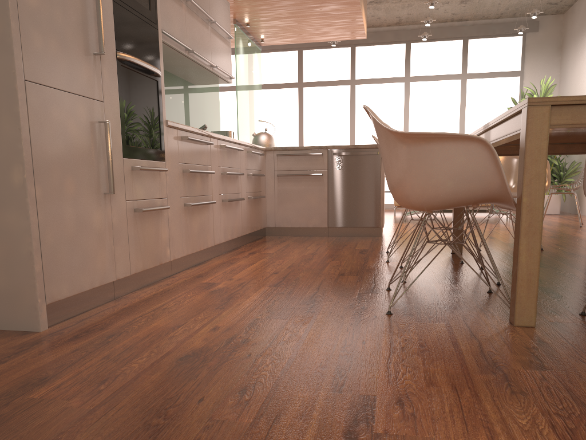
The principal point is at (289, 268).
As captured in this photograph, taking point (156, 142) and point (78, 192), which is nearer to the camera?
point (78, 192)

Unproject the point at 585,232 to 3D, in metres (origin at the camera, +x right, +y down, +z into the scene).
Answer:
(3.03, -0.37, 5.16)

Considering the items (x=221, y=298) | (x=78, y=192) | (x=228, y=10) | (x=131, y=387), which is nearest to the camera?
(x=131, y=387)

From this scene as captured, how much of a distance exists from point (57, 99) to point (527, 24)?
941 cm

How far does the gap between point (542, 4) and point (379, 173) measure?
19.2 ft

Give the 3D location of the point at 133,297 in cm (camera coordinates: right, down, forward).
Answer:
(-75, 14, 244)

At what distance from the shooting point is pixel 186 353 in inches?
63.5

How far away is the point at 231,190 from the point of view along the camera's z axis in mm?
4066

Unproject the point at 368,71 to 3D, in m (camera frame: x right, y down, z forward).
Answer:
(1.52, -3.75, 9.62)

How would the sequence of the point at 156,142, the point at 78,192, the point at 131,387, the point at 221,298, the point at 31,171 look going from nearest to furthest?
the point at 131,387
the point at 31,171
the point at 78,192
the point at 221,298
the point at 156,142

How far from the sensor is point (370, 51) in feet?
31.4

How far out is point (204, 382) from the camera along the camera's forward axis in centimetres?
137

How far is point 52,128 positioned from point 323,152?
338 cm

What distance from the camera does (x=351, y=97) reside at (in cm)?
975

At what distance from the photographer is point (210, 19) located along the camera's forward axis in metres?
4.33

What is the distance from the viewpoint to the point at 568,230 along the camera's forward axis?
5.48 m

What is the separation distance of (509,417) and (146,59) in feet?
7.89

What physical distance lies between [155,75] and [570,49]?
27.4ft

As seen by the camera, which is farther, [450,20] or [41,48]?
[450,20]

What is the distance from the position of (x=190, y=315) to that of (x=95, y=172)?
0.76 metres

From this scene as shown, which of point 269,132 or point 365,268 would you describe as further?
point 269,132

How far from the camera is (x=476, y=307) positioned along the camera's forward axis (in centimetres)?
215

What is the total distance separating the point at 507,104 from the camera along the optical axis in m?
9.24
